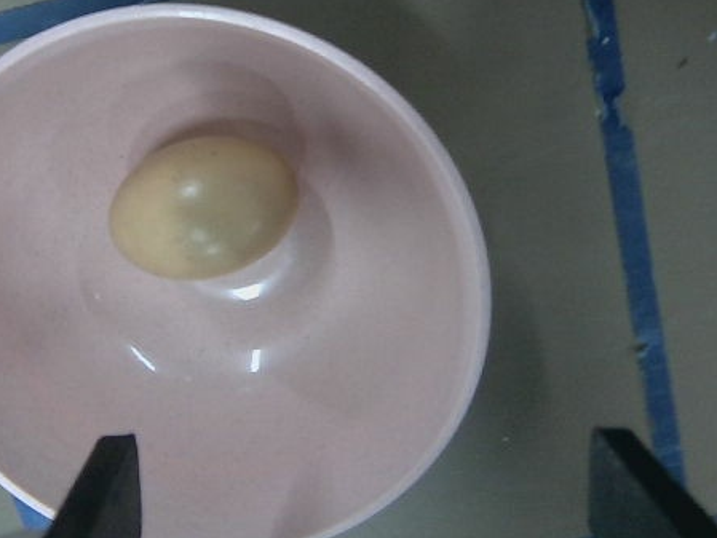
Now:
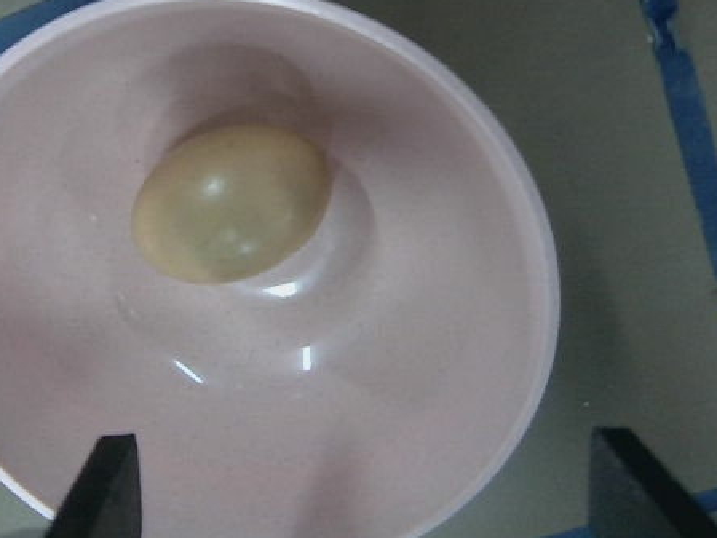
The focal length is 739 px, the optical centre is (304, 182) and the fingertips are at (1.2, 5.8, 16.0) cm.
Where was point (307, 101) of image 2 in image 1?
[286, 123]
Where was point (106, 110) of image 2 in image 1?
[101, 107]
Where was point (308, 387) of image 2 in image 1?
[252, 388]
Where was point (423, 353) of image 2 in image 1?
[363, 368]
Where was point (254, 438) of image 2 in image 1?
[196, 429]
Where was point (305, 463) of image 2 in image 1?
[240, 459]
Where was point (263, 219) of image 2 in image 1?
[233, 226]
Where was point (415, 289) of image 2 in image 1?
[363, 309]
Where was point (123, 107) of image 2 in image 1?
[117, 106]
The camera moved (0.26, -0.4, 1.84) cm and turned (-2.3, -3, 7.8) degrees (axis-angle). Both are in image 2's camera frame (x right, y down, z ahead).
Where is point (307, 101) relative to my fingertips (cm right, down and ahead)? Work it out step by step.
In image 1: (286, 123)
Lens distortion: small
Without the rotation = (286, 123) rotated by (2.3, 3, -7.8) degrees = (315, 94)
Parallax in x = 315 - 307 = 8 px, too small to triangulate
Depth ~ 20.5 cm
Right of the camera = (x - centre x) * depth / focal length = (307 - 304) * 20.5 / 739 = 0.1 cm
Down from the camera = (y - centre y) * depth / focal length = (101 - 182) * 20.5 / 739 = -2.2 cm
From the fingertips = (right, down, depth) - fingertips = (0.1, -2.2, 20.5) - (1.2, 5.8, 16.0) = (-1.1, -8.0, 4.5) cm
Between the fingers? no
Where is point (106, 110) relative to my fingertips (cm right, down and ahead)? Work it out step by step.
In image 1: (101, 107)
Lens distortion: small
Without the rotation = (101, 107) rotated by (2.3, 3, -7.8) degrees = (131, 104)
Parallax in x = 131 - 106 = 25 px
Pixels from centre = 131 - 304 = -173 px
Depth = (focal length * move right - pixels from centre * move ahead) / parallax = (739 * 0.26 - (-173) * 1.84) / 25 = (192.14 - (-318.32)) / 25 = 510.46 / 25 = 20.4 cm
Right of the camera = (x - centre x) * depth / focal length = (106 - 304) * 20.4 / 739 = -5.5 cm
Down from the camera = (y - centre y) * depth / focal length = (110 - 182) * 20.4 / 739 = -2.0 cm
From the fingertips = (right, down, depth) - fingertips = (-5.5, -2.0, 20.4) - (1.2, 5.8, 16.0) = (-6.7, -7.8, 4.4) cm
Between the fingers? no
